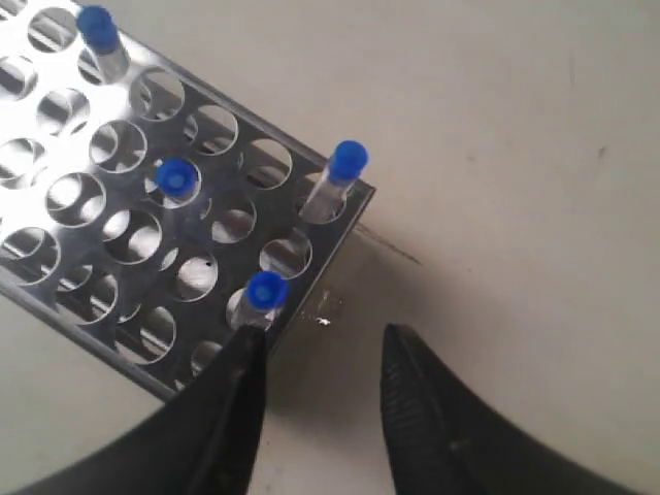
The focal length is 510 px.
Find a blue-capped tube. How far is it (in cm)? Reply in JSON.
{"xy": [324, 203], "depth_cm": 19.8}
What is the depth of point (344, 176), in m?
0.172
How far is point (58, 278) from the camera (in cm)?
18.6
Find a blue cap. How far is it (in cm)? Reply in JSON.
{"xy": [266, 289], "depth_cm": 15.2}
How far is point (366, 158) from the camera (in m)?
0.170
